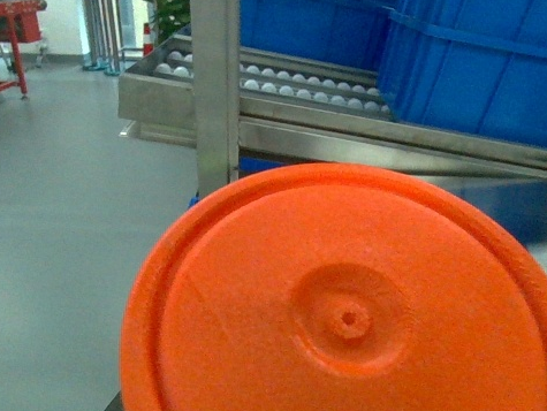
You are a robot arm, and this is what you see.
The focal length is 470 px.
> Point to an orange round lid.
(354, 341)
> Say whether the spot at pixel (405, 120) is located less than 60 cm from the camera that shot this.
No.
